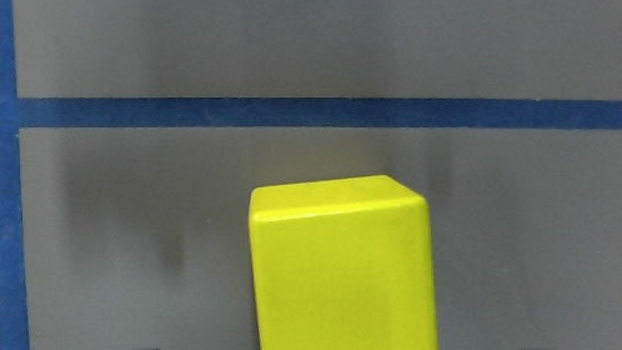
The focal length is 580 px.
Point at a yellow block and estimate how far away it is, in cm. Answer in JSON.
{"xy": [341, 246], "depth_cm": 15.2}
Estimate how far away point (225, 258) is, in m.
0.202
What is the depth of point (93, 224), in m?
0.199
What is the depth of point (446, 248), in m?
0.205
